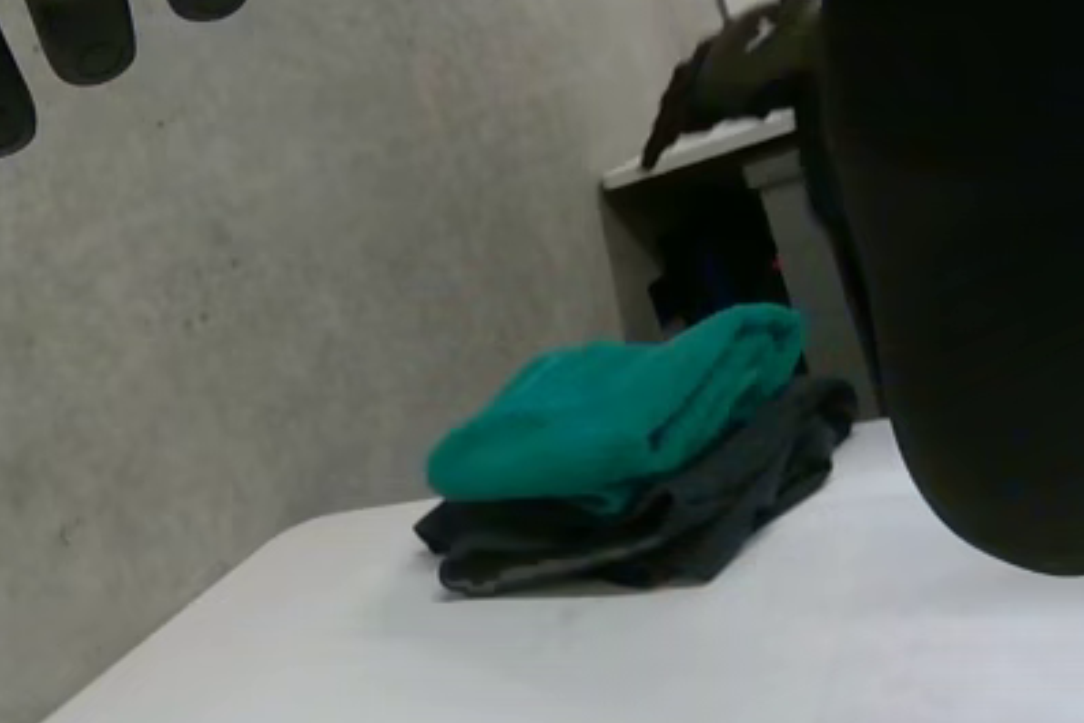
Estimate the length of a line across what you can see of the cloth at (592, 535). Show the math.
Physical size ≈ 24.6 cm
Endpoints: (447, 586), (831, 452)
Apparent size = √((831 − 447)² + (586 − 452)²) = 407 px
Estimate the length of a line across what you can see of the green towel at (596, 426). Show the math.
Physical size ≈ 23.2 cm
Endpoints: (429, 468), (787, 380)
Apparent size = √((787 − 429)² + (468 − 380)²) = 369 px
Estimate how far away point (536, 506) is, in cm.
65.4
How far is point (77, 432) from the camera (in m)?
0.833
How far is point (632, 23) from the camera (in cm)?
207.6
